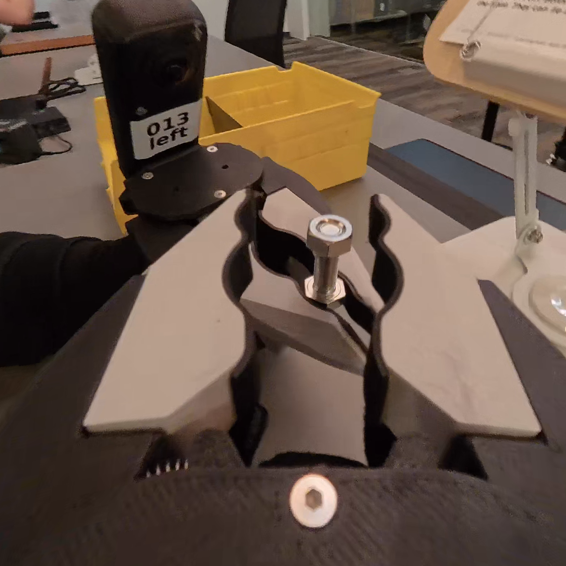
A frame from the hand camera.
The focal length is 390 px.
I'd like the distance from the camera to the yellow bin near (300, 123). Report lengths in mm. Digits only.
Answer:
376
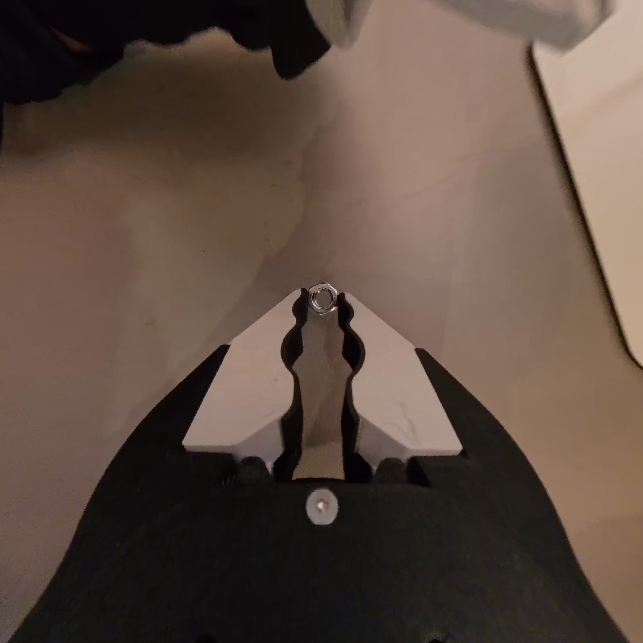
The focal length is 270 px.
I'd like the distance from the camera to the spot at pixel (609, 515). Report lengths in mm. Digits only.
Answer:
155
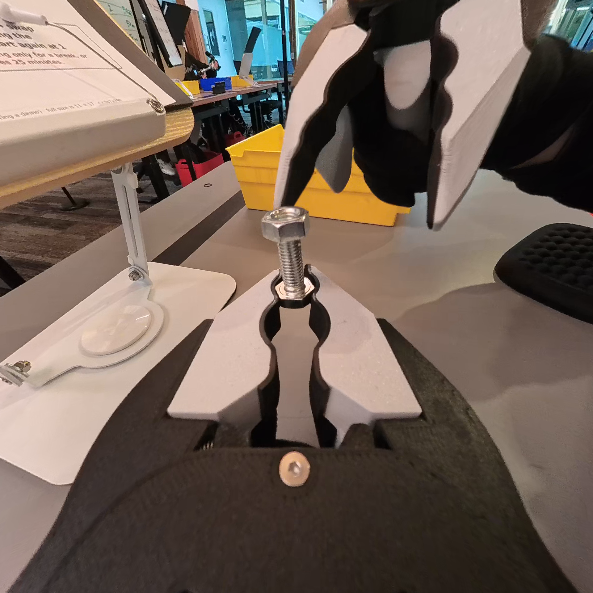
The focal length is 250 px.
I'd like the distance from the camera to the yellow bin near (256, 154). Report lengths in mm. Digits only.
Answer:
380
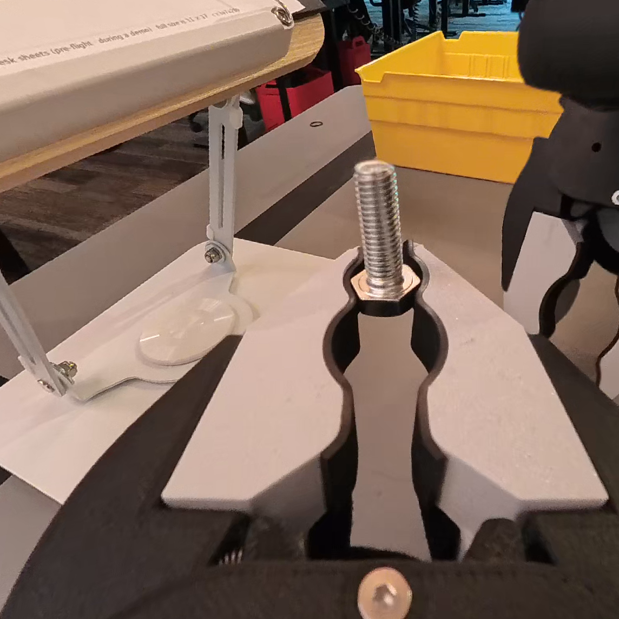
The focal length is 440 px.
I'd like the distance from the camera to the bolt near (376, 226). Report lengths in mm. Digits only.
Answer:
99
